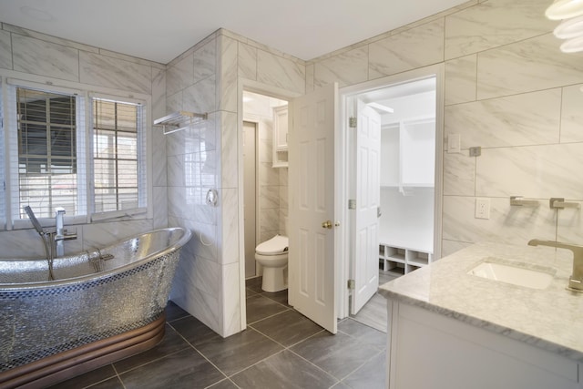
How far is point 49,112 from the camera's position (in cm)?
253

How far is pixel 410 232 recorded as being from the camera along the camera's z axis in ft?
13.4

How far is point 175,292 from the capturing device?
3172 mm

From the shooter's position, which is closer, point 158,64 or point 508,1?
point 508,1

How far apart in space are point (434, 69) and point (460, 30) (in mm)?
265

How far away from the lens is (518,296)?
1033 mm

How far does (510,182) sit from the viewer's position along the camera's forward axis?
1.81 metres

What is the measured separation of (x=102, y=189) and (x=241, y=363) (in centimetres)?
200

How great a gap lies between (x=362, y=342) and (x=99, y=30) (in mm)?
3247

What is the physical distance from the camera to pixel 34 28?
238cm

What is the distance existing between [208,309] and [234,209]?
93 cm

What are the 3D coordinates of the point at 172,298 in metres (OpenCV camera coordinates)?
(-1.27, 1.11, 3.22)

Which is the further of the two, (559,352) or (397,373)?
(397,373)

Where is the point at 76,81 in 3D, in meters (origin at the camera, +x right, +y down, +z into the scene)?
(-1.88, -0.99, 2.64)

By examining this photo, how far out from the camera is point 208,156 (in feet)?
8.54

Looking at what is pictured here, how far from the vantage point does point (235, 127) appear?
8.25ft

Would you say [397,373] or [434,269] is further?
[434,269]

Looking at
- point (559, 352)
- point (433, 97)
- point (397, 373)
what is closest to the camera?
point (559, 352)

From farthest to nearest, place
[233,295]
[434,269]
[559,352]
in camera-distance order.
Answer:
[233,295], [434,269], [559,352]

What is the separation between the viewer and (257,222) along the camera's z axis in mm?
3916

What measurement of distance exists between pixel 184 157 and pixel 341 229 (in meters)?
1.65

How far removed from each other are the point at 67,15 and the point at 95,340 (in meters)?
2.32

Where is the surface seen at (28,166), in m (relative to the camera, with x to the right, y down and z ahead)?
(-2.11, -0.23, 2.42)
